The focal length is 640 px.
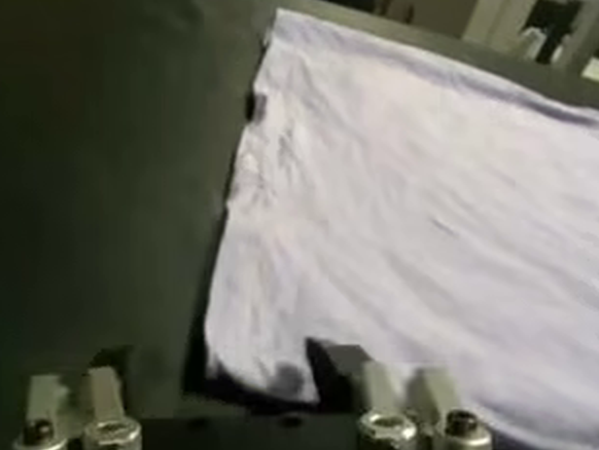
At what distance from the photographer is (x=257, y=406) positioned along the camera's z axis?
0.776ft

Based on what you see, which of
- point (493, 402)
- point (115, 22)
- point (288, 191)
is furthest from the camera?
point (115, 22)

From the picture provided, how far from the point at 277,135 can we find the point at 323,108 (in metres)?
0.056

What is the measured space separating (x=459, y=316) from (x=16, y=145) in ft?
0.761

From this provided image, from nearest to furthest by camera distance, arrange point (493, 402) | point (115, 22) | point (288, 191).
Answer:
point (493, 402)
point (288, 191)
point (115, 22)

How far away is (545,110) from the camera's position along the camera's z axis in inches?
20.52

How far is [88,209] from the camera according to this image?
0.951ft

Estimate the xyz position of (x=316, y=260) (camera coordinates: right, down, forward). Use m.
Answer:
(0.007, 0.016, 0.306)

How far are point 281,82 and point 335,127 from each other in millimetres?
56

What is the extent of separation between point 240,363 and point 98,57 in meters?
0.254

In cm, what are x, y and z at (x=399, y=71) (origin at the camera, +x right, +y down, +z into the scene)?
(7.6, -12.0, 51.1)

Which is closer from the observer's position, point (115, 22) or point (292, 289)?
point (292, 289)

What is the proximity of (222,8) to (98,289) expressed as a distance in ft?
1.116

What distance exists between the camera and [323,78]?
0.460m

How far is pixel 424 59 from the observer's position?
0.524 meters

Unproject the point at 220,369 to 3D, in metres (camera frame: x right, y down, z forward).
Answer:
(-0.030, 0.054, 0.239)

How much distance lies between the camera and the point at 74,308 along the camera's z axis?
0.800ft

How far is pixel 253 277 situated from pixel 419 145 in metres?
0.188

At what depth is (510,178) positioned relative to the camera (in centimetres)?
42.4

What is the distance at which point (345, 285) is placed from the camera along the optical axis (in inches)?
11.76

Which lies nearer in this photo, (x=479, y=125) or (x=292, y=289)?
(x=292, y=289)

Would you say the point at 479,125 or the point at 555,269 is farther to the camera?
the point at 479,125

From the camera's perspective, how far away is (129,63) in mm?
409
